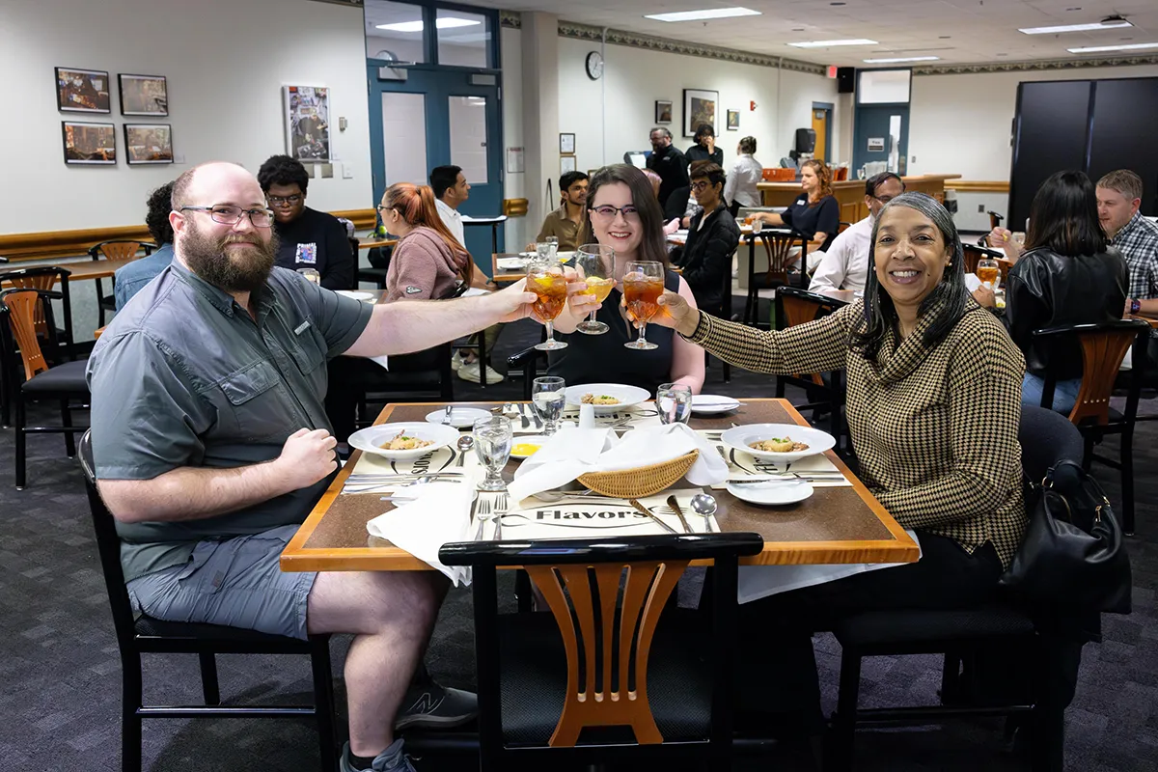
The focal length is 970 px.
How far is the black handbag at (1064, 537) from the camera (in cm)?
178.4
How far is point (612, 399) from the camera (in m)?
2.477
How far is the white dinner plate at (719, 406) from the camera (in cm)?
245.5
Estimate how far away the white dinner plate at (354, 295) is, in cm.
459.0
